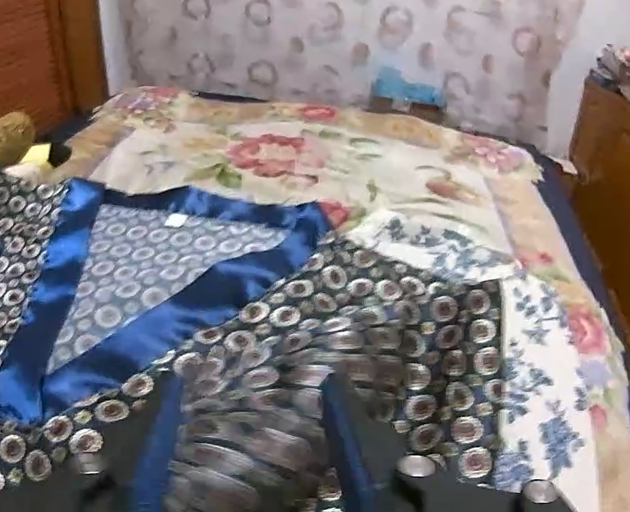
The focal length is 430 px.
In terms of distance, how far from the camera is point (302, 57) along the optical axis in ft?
6.222

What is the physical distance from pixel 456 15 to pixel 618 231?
3.692 ft

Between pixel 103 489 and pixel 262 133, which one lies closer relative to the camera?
pixel 103 489

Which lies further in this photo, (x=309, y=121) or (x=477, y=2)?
(x=477, y=2)

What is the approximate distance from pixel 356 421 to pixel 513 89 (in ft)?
6.768

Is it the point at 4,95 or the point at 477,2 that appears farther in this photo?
the point at 477,2

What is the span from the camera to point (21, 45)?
3.036 feet

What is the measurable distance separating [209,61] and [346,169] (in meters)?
1.340

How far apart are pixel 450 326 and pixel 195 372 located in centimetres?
14.8

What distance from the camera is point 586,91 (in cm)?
165.8

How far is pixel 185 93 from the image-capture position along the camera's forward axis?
4.468ft

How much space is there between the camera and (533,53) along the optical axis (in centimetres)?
162.9

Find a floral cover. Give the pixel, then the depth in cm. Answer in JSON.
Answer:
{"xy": [332, 159], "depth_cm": 109.5}

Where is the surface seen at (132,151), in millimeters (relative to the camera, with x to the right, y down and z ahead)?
(-479, -285, 1049)

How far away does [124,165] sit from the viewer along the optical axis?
3.203ft

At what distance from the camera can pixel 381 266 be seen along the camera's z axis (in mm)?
297

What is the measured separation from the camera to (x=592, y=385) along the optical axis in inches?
21.94

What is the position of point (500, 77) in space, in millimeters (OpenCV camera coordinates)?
(878, -812, 1736)
